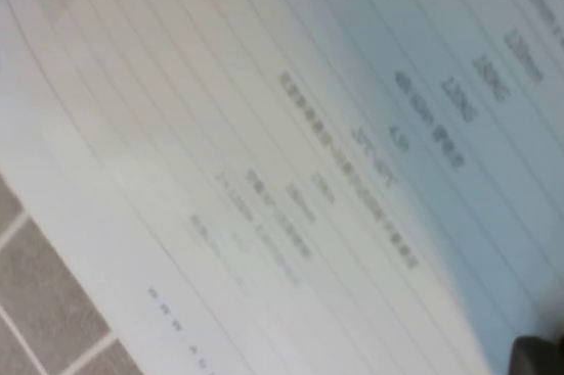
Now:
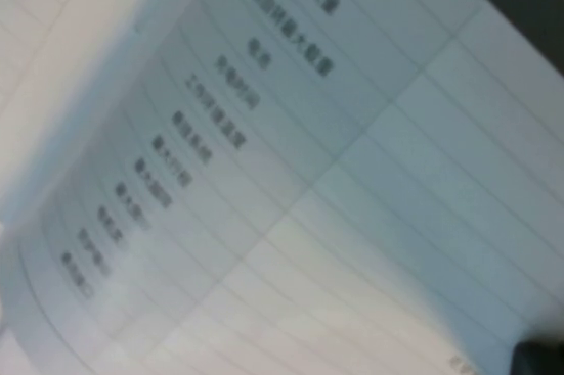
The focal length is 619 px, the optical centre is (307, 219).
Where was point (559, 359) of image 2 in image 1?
on the gripper
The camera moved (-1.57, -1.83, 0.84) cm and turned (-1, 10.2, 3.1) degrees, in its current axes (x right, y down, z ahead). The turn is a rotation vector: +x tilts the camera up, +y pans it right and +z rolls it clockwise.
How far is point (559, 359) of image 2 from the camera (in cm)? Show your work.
Match in image 1: it moves with the camera, so can't triangulate
Depth ≈ 10.6 cm
